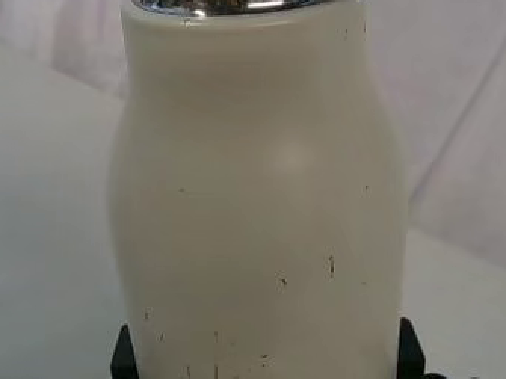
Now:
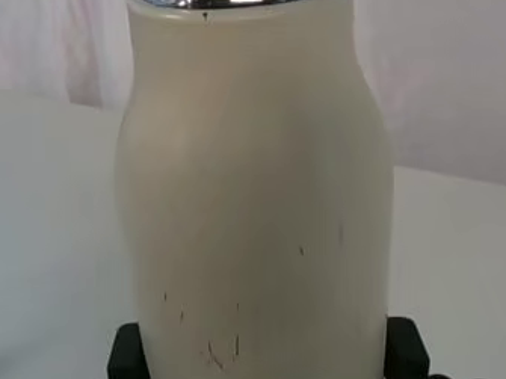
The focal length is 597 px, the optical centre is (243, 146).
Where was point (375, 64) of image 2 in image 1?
hidden
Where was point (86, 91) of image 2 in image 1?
out of view
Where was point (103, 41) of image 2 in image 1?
out of view
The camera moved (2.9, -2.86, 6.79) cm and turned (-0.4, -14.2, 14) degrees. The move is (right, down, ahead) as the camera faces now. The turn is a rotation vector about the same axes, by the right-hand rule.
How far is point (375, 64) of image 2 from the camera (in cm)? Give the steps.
Same point in image 1: hidden, so can't triangulate
Depth ≈ 50.6 cm
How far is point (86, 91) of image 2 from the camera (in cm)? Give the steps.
Same point in image 1: out of view, so can't triangulate
Depth ≈ 70.9 cm
